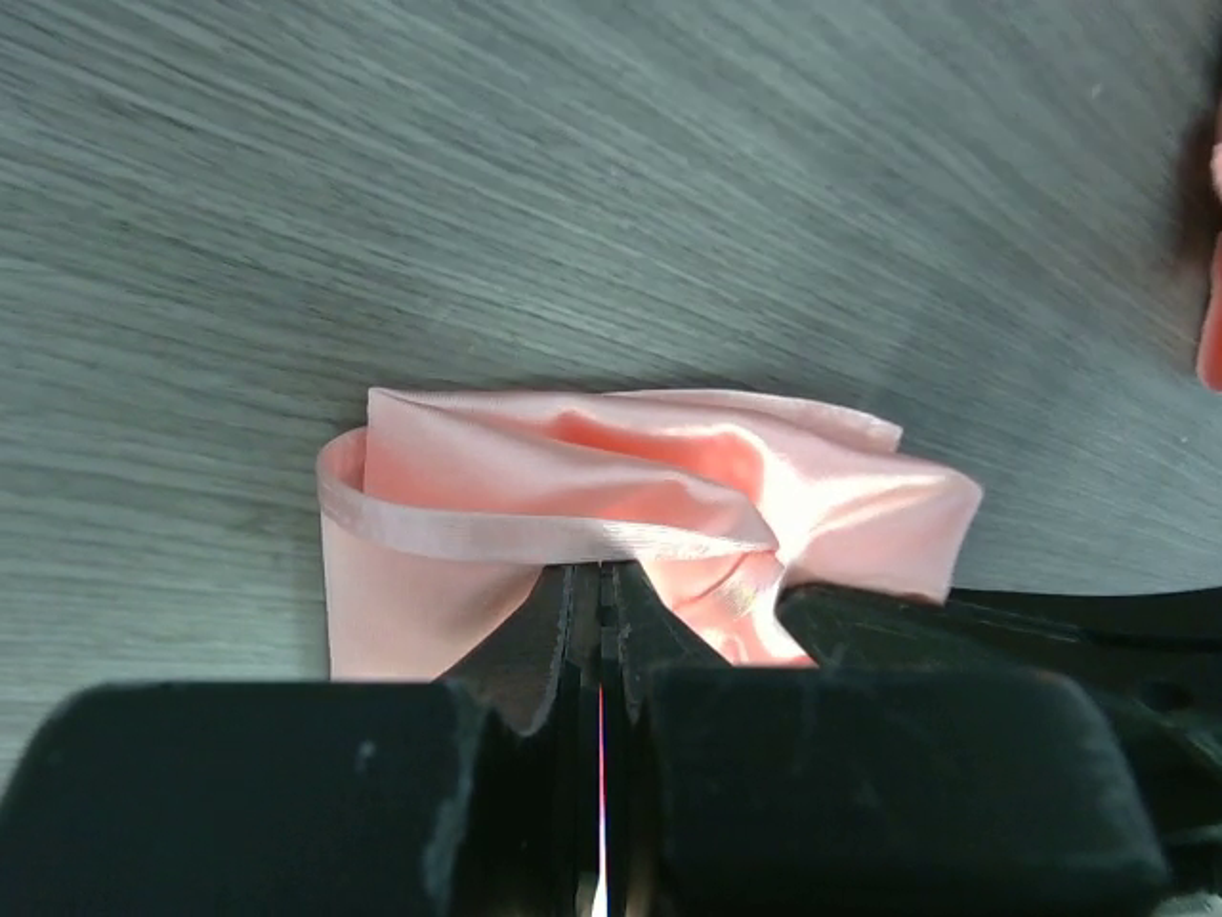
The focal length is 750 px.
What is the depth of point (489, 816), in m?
0.04
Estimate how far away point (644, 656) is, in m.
0.09
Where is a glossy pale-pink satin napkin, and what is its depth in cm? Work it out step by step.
Location: (739, 495)
Endpoints: (323, 533), (965, 533)
Span in pixels = 965 - 323 = 642 px
Physical span ≈ 14.7 cm
Depth = focal length * physical span / span in pixels = 750 * 14.7 / 642 = 17.2 cm
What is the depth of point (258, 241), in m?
0.12
